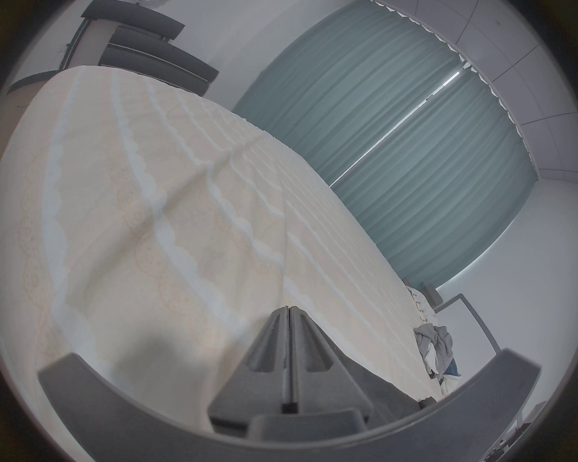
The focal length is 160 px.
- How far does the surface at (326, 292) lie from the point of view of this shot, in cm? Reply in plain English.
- Approximately 19.6 cm.
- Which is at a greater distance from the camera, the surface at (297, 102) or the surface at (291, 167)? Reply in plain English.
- The surface at (297, 102), it's more distant.
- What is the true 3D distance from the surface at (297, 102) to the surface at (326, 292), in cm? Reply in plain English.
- Around 190.3 cm.
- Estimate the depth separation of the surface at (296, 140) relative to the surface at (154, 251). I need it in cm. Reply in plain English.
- About 144.6 cm.
